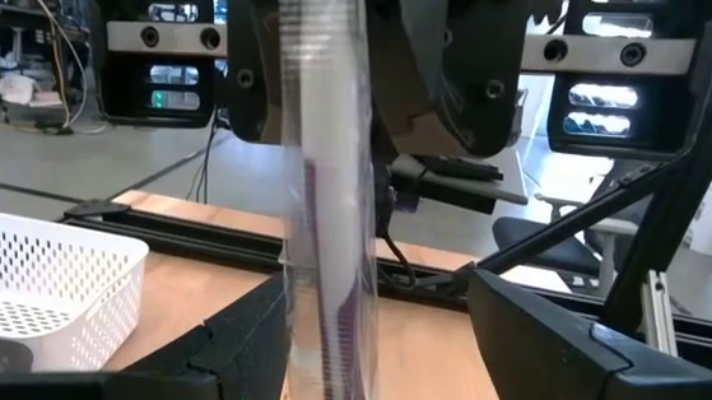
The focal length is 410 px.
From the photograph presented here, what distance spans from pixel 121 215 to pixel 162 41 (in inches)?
20.37

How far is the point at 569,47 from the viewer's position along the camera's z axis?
0.121 meters

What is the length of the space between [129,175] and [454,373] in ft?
10.363

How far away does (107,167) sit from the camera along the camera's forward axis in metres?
3.055

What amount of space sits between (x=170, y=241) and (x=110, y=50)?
0.442 meters

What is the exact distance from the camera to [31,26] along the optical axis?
141.44 inches

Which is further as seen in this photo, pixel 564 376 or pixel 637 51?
pixel 637 51

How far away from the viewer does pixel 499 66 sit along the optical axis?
11.0 cm

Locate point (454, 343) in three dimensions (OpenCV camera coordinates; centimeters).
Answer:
(11.1, 16.3, 46.5)

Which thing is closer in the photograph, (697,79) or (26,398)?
(26,398)

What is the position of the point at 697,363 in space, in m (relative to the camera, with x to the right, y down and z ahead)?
(0.432, 0.208, 0.528)

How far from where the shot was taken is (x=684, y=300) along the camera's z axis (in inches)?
104.92

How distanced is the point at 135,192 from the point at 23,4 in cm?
423.6

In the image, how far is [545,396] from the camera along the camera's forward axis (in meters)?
0.073

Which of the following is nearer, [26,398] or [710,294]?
[26,398]

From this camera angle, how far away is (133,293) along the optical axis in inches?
14.21

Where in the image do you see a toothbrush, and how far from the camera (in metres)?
(331,235), 0.060 metres

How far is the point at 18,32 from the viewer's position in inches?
148.22
